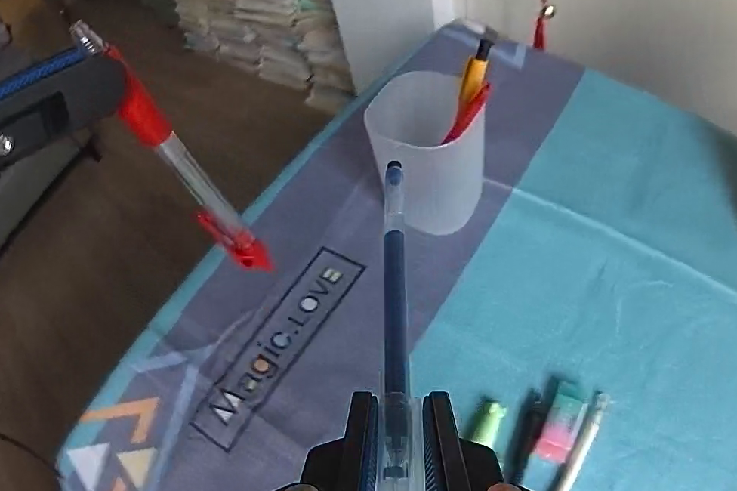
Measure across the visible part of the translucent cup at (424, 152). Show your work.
Real span: about 7.0 cm
Edge pixels: (373, 151), (483, 154)
Apparent span = sqrt((483 - 373)^2 + (154 - 151)^2) = 110 px
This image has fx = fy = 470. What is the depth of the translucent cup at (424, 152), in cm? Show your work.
Depth = focal length * real span / apparent span = 470 * 7.0 / 110 = 29.9 cm
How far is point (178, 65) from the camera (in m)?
1.45
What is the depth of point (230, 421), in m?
0.29
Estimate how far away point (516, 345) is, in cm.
29.3
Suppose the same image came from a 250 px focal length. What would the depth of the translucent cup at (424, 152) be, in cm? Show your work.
Depth = focal length * real span / apparent span = 250 * 7.0 / 110 = 15.9 cm
